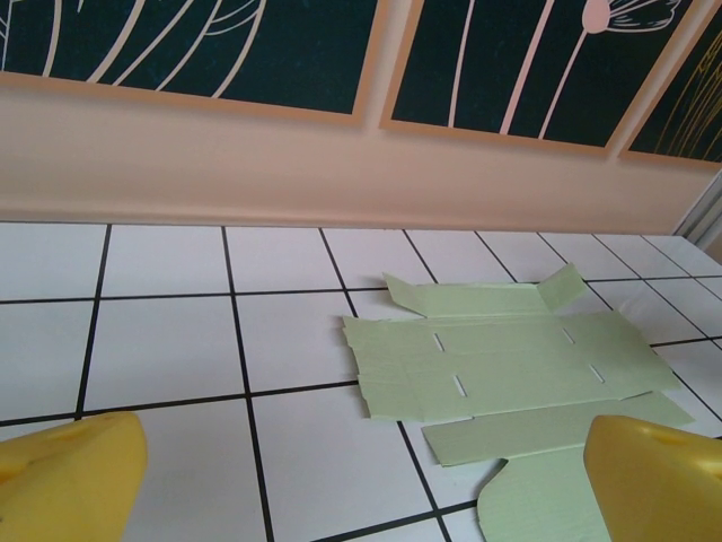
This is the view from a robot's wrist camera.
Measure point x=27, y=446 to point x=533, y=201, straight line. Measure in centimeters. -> 60.7 cm
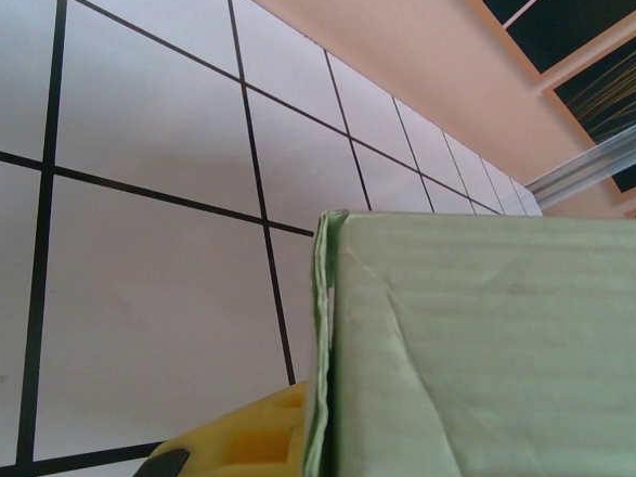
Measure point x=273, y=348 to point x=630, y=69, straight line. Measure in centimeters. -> 60.1 cm
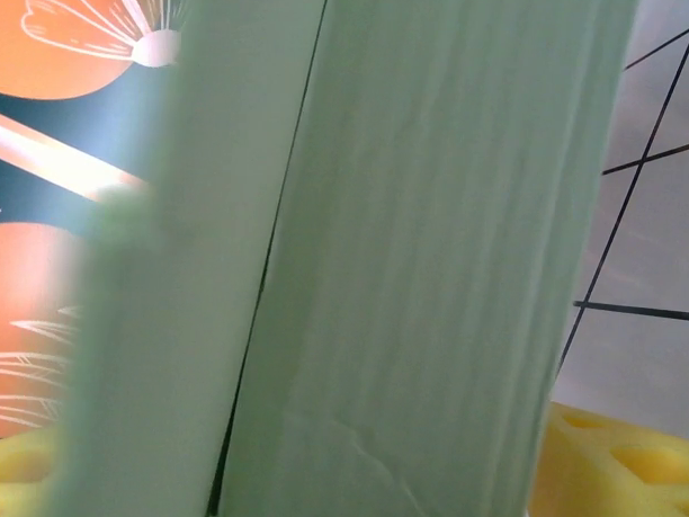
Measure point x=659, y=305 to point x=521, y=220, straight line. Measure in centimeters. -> 20.2 cm
